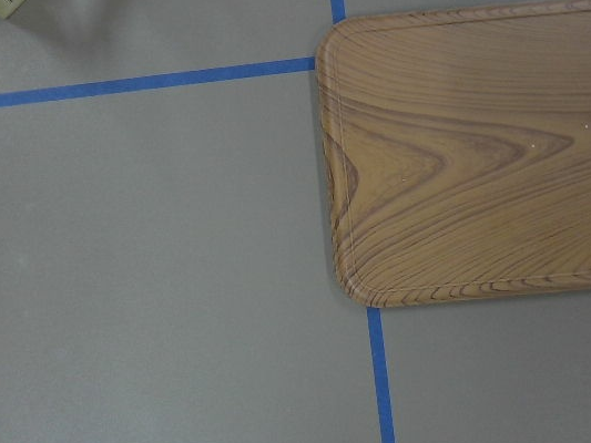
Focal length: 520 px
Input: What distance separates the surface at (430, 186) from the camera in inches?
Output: 15.0
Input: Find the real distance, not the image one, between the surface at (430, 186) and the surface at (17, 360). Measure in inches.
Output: 13.4
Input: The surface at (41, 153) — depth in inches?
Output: 15.7
